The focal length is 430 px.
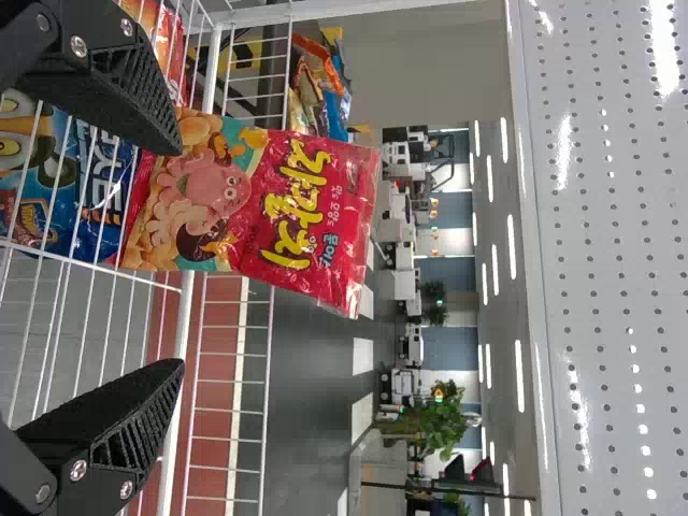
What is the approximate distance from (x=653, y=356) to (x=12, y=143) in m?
0.599

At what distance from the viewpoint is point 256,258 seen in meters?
0.377

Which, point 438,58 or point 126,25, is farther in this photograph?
point 438,58

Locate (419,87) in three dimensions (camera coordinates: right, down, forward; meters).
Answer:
(0.363, -0.863, 2.163)

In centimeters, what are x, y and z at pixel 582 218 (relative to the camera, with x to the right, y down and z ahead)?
(21.7, -3.4, 39.2)

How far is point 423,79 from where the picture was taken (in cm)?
210.4

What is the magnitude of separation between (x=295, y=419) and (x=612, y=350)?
11.506ft

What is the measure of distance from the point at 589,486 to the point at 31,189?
0.549m

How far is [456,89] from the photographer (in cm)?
214.2

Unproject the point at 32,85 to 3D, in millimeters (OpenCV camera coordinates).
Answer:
(-80, -43, 106)

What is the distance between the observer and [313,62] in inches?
53.30

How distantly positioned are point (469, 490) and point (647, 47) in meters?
5.601

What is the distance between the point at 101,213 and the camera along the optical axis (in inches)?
15.89

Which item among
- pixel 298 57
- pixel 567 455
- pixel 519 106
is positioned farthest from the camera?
pixel 298 57

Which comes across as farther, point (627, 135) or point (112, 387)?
point (627, 135)

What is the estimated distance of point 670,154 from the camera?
390 millimetres

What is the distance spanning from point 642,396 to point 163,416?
37.8cm

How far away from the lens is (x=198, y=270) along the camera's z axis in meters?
0.374

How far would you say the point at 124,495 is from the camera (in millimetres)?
107

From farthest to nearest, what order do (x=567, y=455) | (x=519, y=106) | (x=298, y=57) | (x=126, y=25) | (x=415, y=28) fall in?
(x=415, y=28) → (x=298, y=57) → (x=519, y=106) → (x=567, y=455) → (x=126, y=25)

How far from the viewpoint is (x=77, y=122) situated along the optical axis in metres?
0.397

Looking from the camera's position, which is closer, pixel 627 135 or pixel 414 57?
pixel 627 135

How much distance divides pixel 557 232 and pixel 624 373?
5.24 inches
